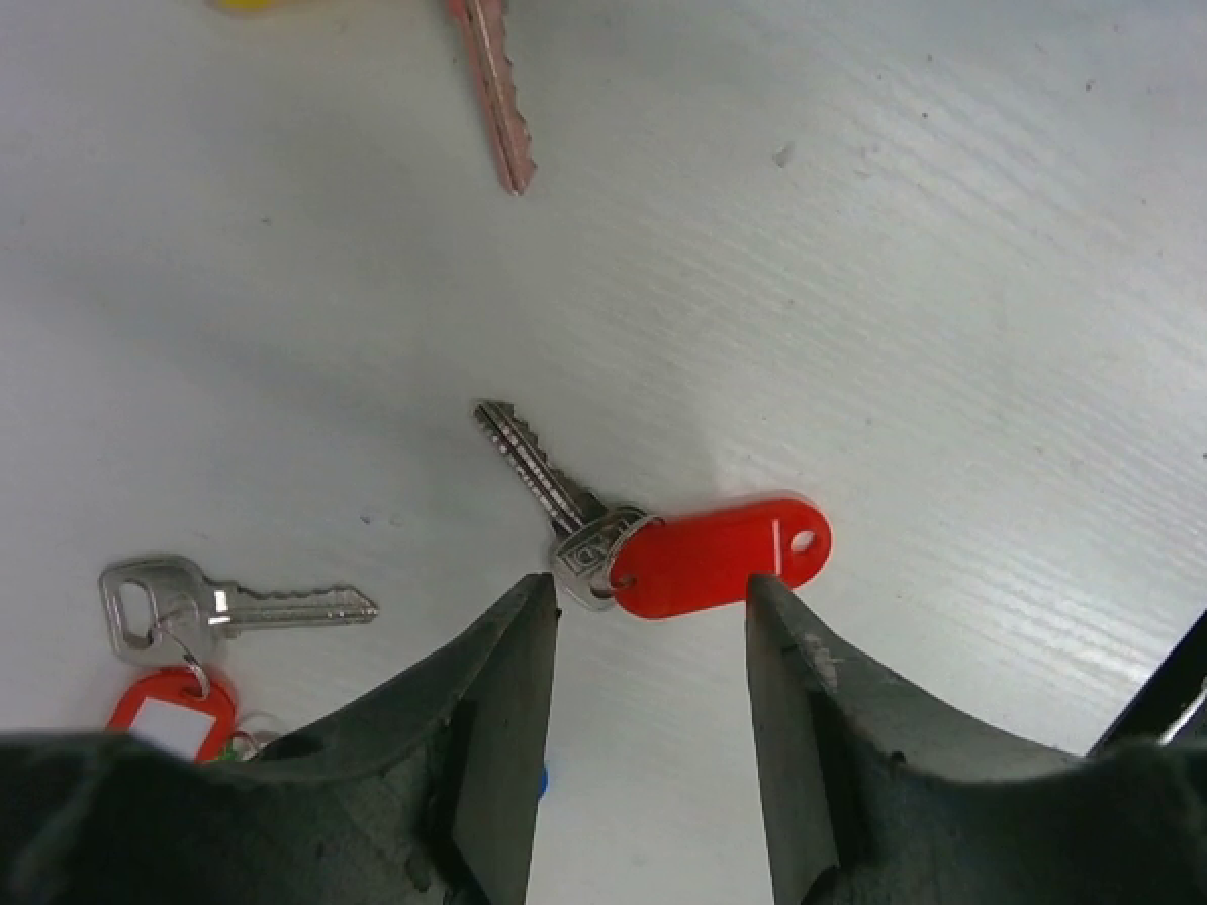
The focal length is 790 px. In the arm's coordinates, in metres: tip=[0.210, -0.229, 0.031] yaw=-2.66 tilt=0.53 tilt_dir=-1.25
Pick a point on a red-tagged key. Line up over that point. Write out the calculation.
Red-tagged key: at (690, 564)
Spot straight below the gripper: (640, 550)
Gap right in the picture: about 0.011 m
Gap up in the picture: about -0.003 m
Picture right, in the arm's axes = (cos(yaw), sin(yaw)) = (cos(-2.66), sin(-2.66)) = (-0.886, -0.463)
Picture up, in the arm's axes = (-sin(yaw), cos(yaw)) = (0.463, -0.886)
Move = gap right * picture right + gap up * picture up = 0.011 * (-0.886, -0.463) + (-0.003) * (0.463, -0.886) = (-0.011, -0.002) m
Goal = tip + move = (0.210, -0.229) + (-0.011, -0.002) = (0.199, -0.231) m
Distance to move = sqrt((-0.011)^2 + (-0.002)^2) = 0.011 m
Lined up before the move (within 0.02 m)? 0.011 < 0.02, so yes
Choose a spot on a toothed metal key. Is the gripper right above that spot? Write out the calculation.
Toothed metal key: at (182, 615)
Spot straight below the gripper: (640, 550)
Gap right in the picture: about -0.093 m
Gap up in the picture: about -0.010 m
Picture right, in the arm's axes = (cos(yaw), sin(yaw)) = (cos(-2.66), sin(-2.66)) = (-0.886, -0.463)
Picture up, in the arm's axes = (-sin(yaw), cos(yaw)) = (0.463, -0.886)
Move = gap right * picture right + gap up * picture up = -0.093 * (-0.886, -0.463) + (-0.010) * (0.463, -0.886) = (0.078, 0.052) m
Goal = tip + move = (0.210, -0.229) + (0.078, 0.052) = (0.288, -0.177) m
Distance to move = sqrt(0.078^2 + 0.052^2) = 0.094 m
Lined up (within 0.02 m)? 0.094 >= 0.02, so no
